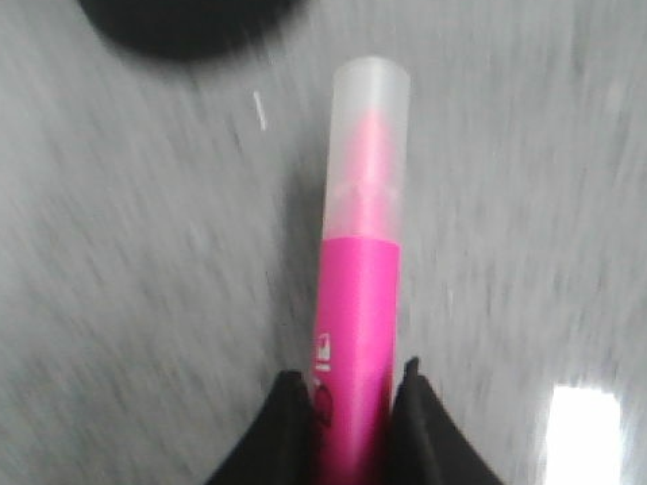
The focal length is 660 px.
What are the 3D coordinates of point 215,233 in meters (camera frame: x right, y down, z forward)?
(-0.033, -0.003, 0.207)

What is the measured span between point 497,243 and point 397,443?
11.1cm

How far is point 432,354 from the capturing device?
0.191m

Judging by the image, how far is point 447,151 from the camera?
0.207m

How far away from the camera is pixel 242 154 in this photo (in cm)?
21.2

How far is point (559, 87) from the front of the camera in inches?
8.20

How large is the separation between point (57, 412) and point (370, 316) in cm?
12.4

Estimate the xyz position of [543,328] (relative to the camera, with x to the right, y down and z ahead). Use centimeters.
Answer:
(6.3, 2.5, 18.9)

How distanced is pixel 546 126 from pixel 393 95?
0.094m

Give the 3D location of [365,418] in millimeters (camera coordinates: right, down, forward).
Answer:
(7, 29, 110)

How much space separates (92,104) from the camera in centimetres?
22.2

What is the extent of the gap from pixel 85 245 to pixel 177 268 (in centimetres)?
3.0

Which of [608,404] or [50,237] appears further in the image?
[50,237]

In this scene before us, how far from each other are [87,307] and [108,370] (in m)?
0.021

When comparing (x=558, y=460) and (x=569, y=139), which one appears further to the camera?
(x=569, y=139)

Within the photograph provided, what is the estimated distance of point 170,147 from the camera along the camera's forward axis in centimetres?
21.5

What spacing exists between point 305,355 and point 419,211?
5.5 cm

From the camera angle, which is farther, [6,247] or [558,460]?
[6,247]

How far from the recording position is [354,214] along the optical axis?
0.392ft

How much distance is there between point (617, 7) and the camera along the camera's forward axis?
213 millimetres

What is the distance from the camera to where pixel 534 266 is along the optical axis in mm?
194
